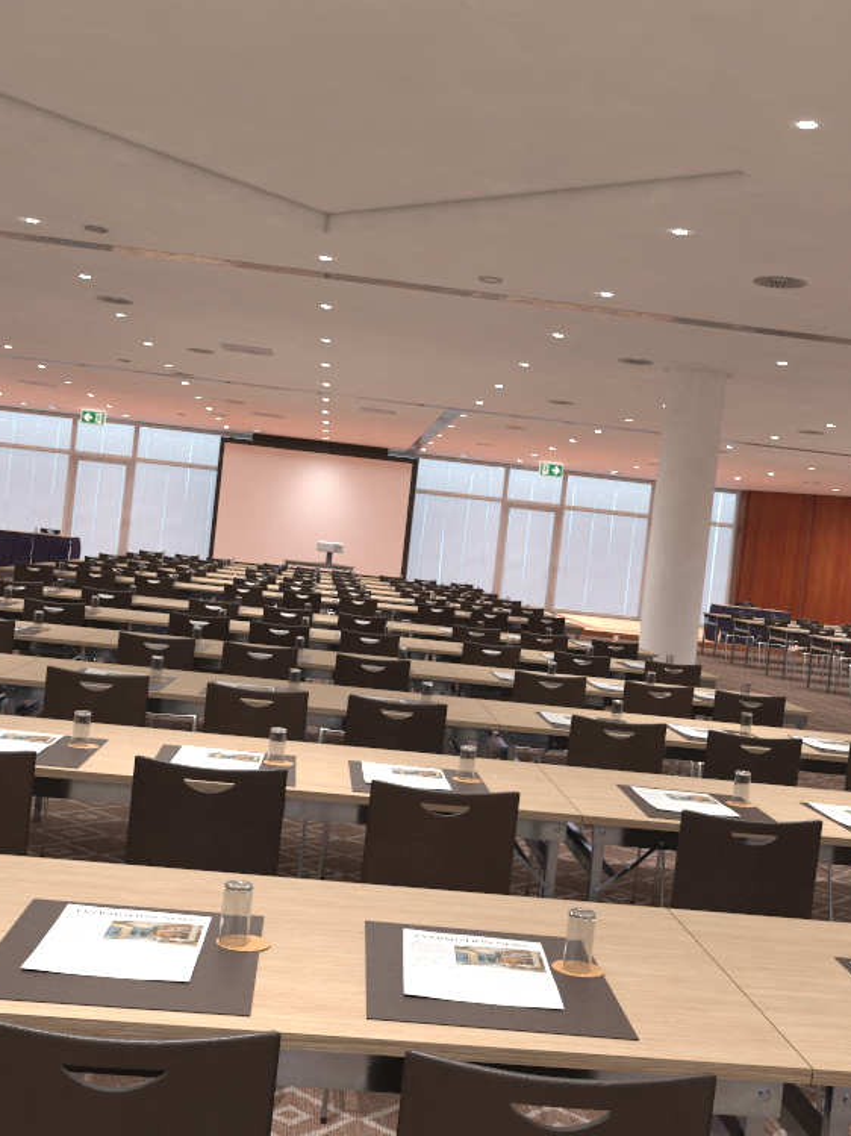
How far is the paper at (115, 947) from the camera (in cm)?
248.2
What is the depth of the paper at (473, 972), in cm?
255.4
